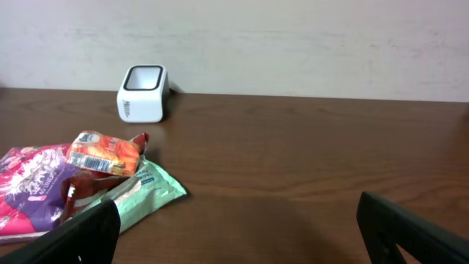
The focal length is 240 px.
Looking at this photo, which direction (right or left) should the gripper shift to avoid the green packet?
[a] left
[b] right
b
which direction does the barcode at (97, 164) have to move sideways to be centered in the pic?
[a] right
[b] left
a
